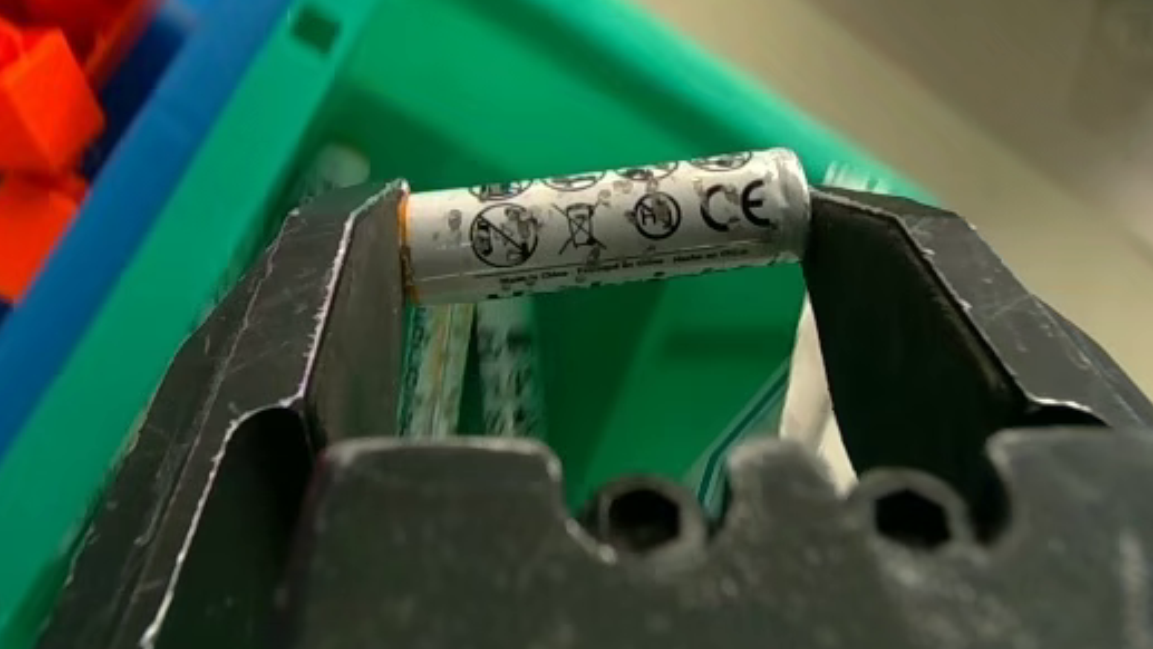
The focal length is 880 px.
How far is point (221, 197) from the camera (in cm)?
11.6
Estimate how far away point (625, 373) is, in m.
0.20
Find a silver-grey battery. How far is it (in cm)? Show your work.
Location: (719, 212)
Edges: (599, 172), (613, 281)
Span in pixels = sqrt((613 - 599)^2 + (281 - 172)^2) = 110 px
Actual span ≈ 1.3 cm
Distance = focal length * actual span / span in pixels = 880 * 1.3 / 110 = 10.4 cm
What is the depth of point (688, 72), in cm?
14.7
